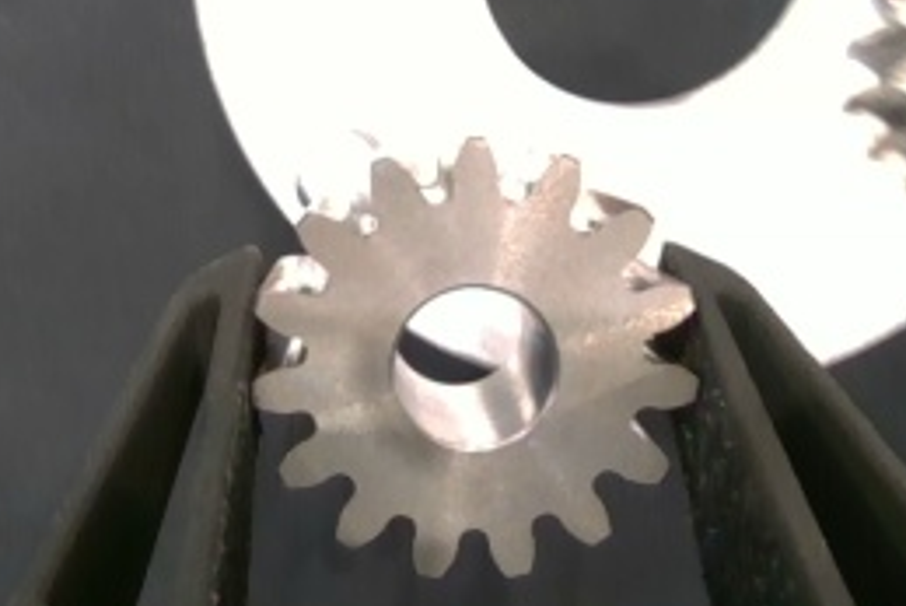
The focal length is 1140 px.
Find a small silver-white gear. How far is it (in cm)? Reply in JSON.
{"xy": [480, 264], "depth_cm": 10.4}
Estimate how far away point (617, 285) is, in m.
0.104
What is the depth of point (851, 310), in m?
0.171
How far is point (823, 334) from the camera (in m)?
0.173
